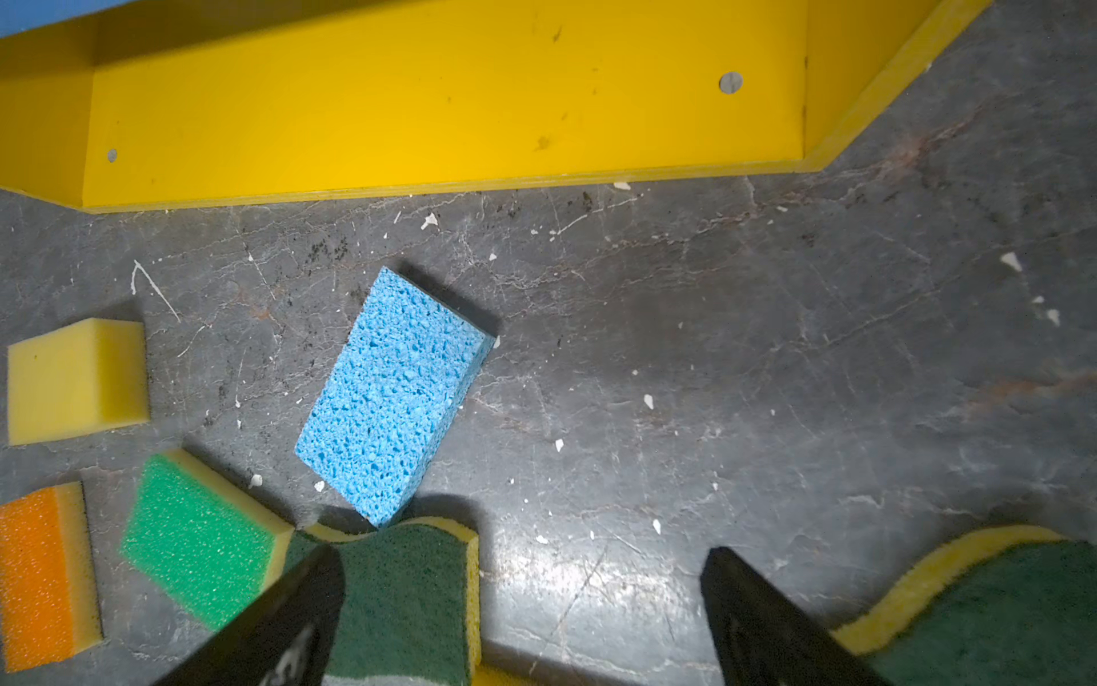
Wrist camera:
max dimension of the light blue sponge at (413, 355): 11.9cm.
grip width for the light blue sponge at (413, 355): 7.8cm.
straight-line distance the light blue sponge at (413, 355) to the bright green sponge at (207, 541): 17.6cm.
nearest pick (the yellow sponge at (77, 387), the light blue sponge at (413, 355)): The light blue sponge.
